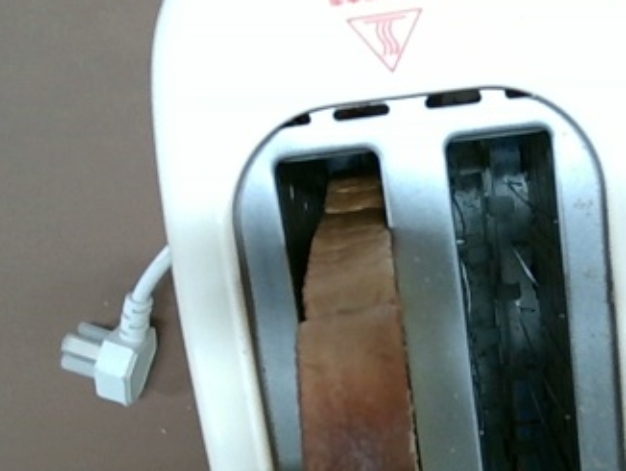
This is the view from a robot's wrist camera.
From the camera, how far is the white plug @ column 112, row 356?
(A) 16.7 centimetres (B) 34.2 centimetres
(B) 34.2 centimetres
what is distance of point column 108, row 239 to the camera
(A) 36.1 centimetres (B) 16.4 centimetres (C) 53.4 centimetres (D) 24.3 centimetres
(A) 36.1 centimetres
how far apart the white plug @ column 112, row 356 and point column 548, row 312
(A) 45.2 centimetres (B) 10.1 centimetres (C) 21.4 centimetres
(C) 21.4 centimetres
